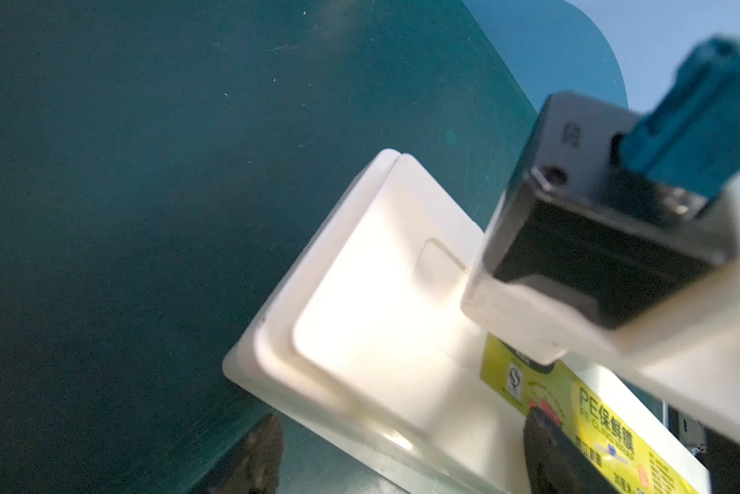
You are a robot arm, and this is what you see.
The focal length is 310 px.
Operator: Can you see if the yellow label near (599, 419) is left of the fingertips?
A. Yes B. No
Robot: B.
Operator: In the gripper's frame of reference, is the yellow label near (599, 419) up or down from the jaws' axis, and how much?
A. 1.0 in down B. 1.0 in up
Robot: A.
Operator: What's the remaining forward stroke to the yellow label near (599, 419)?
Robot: 0.6 in.
